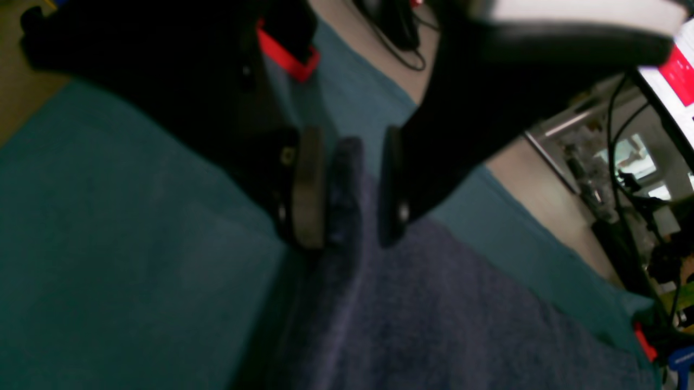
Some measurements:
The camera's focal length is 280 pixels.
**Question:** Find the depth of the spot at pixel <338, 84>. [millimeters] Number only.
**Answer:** 197

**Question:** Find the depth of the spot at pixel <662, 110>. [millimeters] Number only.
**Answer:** 477

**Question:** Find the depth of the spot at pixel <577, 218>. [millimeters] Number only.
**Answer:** 503

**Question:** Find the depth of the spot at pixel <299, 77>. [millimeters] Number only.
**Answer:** 167

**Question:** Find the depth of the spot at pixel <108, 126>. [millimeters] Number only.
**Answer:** 94

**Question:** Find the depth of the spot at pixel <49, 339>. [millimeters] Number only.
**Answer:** 62

